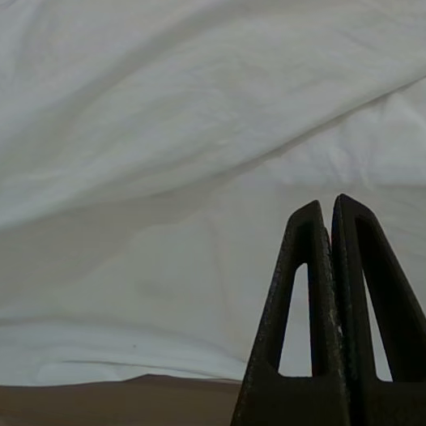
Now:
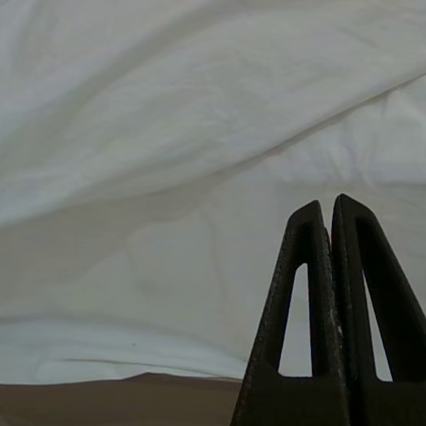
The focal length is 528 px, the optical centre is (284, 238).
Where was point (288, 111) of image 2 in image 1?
[288, 114]
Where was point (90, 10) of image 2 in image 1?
[92, 14]
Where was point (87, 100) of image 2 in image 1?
[89, 103]
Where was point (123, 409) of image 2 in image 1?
[123, 411]
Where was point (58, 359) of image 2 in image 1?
[59, 360]
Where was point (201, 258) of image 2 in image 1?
[201, 260]
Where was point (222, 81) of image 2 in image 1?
[222, 84]
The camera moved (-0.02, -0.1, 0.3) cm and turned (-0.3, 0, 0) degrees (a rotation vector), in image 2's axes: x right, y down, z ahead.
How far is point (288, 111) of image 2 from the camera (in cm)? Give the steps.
In image 1: (288, 114)
Lens distortion: small
Without the rotation = (288, 114) rotated by (0.3, 0, 0) degrees = (288, 111)
Parallax in x = 288 − 288 = 0 px, too small to triangulate
Depth by eye ≈ 38.9 cm
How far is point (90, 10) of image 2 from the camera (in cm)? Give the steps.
In image 1: (92, 14)
Lens distortion: small
Without the rotation = (92, 14) rotated by (0.3, 0, 0) degrees = (92, 11)
Parallax in x = 92 − 90 = 2 px, too small to triangulate
Depth by eye ≈ 37.0 cm
